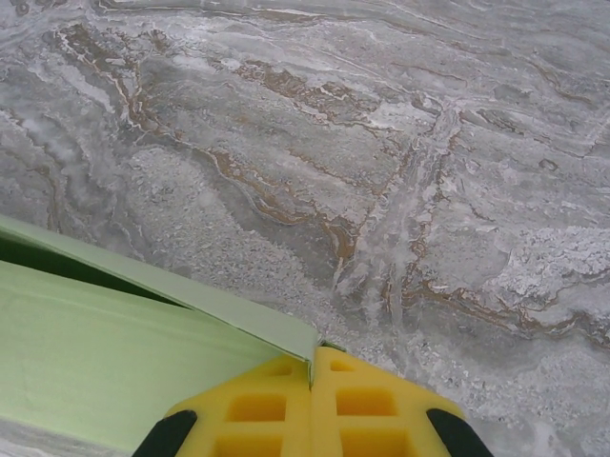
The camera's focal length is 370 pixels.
What depth does the camera see the paper box at column 114, row 352 at? In cm, please.
Approx. 9.7 cm
whats closer to the camera pixel column 472, row 439 or pixel column 320, row 54
Pixel column 472, row 439
How far from the camera would you say pixel column 436, row 322 is? In cm, please.
Approx. 22.0 cm
camera to pixel column 267, row 394 distance pls
In cm, please.
Approx. 7.1 cm
how far away is the paper box at column 114, row 352 from pixel column 472, row 439
In cm, please.
Approx. 8.6 cm
What is the distance between the camera and pixel column 57, row 24? In cm, please.
Approx. 32.1 cm
How far apart are pixel column 267, row 394 and pixel column 460, row 293 in real space, point to point? In cm, please.
Approx. 18.8 cm
